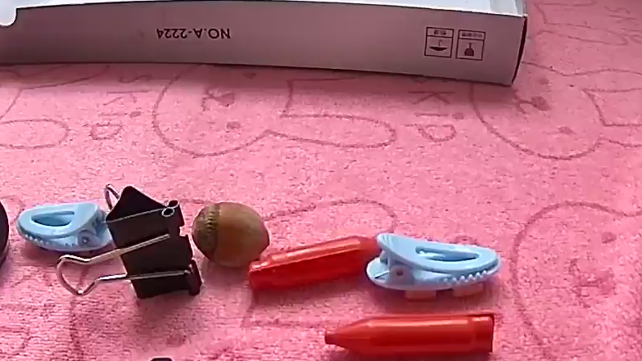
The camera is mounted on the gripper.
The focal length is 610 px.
Suppose an object were set at the exact midpoint of the blue clip located at (419, 268) and the black binder clip located at (155, 253). Would it show up right of the blue clip located at (419, 268) in the image? no
To line the blue clip located at (419, 268) up horizontally with the black binder clip located at (155, 253) in the image, which way should it slide, right or left? left
